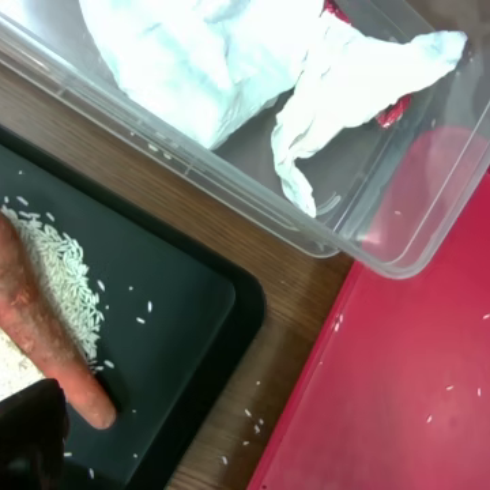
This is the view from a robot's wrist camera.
Would the gripper still be short of the black tray at <176, 354> after advancing 8 cm in the direction it points?
[A] Yes
[B] No
[A] Yes
Left or right of the gripper: the black tray at <176, 354>?
[A] left
[B] right
[A] left
